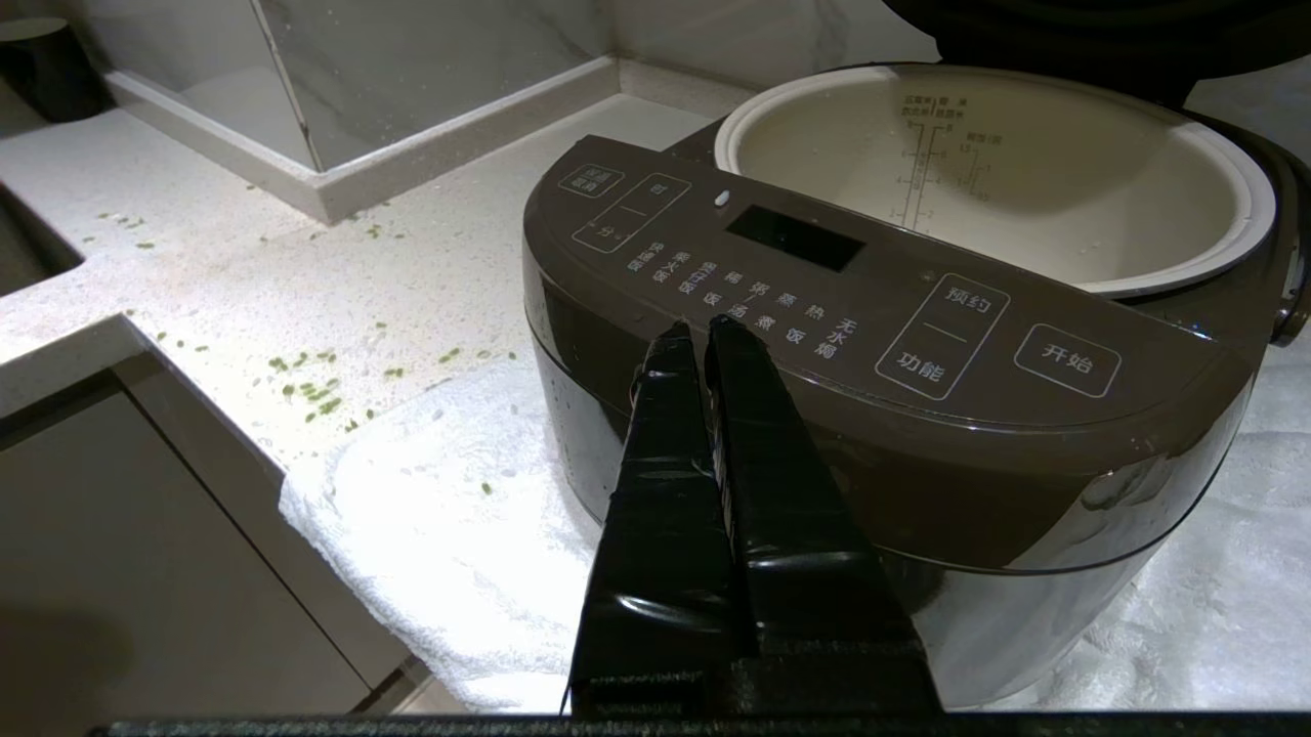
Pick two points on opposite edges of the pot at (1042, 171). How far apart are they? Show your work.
Actual size ≈ 22.8 cm
Edge pixels: (782, 85), (1259, 244)
Apparent size = √((1259 - 782)² + (244 - 85)²) = 503 px
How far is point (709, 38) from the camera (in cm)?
72.7
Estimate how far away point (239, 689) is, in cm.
80.7
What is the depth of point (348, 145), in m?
0.593
